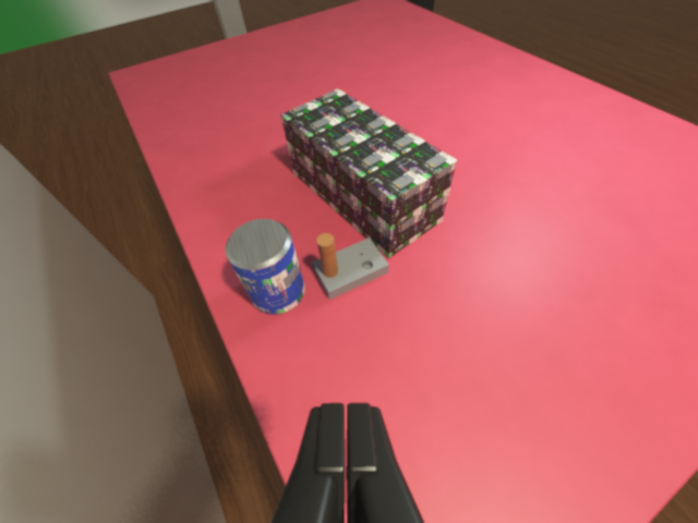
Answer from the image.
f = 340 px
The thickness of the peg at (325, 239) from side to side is 2 cm.
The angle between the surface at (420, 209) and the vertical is 0 deg.
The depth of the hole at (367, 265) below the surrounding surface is 1 cm.
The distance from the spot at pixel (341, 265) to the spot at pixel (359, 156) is 15 cm.
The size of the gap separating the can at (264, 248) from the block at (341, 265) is 2 cm.
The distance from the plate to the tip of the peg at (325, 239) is 7 cm.
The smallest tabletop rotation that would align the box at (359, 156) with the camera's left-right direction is 52 deg.
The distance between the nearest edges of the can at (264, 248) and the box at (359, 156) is 11 cm.
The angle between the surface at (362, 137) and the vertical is 90 deg.
